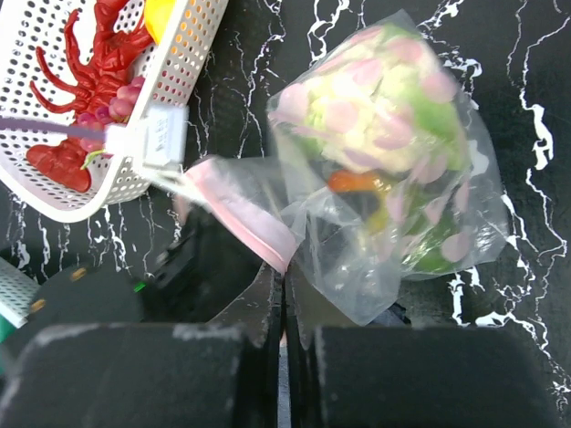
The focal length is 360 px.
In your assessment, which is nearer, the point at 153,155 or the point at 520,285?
the point at 153,155

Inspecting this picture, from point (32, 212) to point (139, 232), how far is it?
0.207 m

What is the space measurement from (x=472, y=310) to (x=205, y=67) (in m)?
0.369

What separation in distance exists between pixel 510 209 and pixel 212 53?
1.115ft

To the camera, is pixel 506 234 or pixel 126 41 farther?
pixel 126 41

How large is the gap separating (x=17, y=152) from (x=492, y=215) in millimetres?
532

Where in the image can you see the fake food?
(385, 113)

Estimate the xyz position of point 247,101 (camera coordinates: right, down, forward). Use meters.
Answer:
(-0.041, -0.121, 0.386)

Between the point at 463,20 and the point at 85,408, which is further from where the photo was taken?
the point at 463,20

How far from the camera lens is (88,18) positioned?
0.457 m

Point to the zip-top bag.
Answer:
[358, 268]

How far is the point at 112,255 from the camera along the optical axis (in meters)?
0.464

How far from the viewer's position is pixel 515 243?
0.956 ft

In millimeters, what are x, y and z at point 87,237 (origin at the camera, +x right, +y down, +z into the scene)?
(-268, 32, 481)

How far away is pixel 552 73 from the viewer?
281mm

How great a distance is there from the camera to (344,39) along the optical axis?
344 millimetres

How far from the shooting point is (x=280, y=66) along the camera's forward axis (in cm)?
37.1

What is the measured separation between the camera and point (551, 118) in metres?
0.281

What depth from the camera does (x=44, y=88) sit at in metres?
0.463
